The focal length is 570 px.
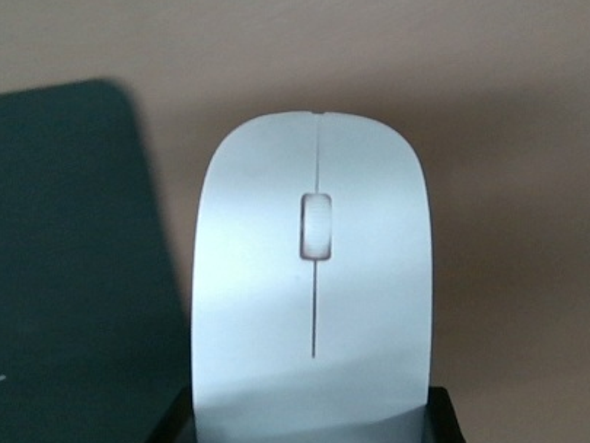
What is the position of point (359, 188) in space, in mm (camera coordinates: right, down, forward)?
(15, -8, 133)

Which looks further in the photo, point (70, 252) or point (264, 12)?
point (70, 252)

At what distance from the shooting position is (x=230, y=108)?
0.649 ft

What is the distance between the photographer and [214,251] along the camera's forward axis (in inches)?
5.24

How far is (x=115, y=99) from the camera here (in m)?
0.20

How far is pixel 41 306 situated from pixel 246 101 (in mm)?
113

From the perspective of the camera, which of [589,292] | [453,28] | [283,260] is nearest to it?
[283,260]

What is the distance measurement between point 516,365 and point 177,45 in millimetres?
175

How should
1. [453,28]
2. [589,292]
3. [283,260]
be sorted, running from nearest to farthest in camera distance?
[283,260] → [453,28] → [589,292]

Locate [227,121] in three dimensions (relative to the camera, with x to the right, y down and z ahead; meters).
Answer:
(-0.023, -0.035, 0.199)

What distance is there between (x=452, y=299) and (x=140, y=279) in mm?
119

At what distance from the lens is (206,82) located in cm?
19.6

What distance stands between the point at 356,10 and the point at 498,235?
0.10 m

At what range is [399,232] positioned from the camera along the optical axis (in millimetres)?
132

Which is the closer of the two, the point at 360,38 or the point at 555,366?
the point at 360,38

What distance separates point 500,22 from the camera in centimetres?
18.0

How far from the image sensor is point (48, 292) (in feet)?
0.73

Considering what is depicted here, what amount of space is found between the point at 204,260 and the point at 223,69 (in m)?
0.09

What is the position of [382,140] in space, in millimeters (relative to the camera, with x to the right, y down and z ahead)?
(22, -20, 137)

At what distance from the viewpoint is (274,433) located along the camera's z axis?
0.445ft

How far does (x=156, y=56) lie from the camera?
7.66 inches

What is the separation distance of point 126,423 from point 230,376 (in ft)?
0.42
